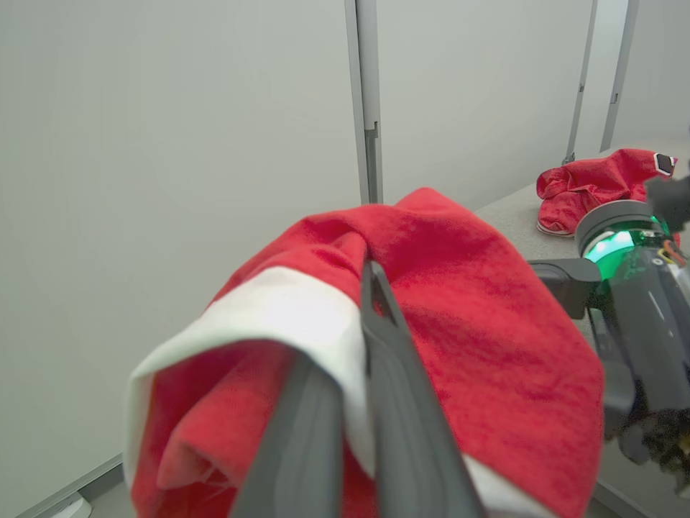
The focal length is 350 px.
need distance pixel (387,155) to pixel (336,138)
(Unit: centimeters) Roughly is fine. 15 cm.
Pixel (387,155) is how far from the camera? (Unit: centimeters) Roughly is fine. 78 cm.
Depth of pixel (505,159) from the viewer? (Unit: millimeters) 1106 mm.
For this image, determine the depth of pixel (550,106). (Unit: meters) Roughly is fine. 1.18 m.
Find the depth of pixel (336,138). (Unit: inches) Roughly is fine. 27 in.
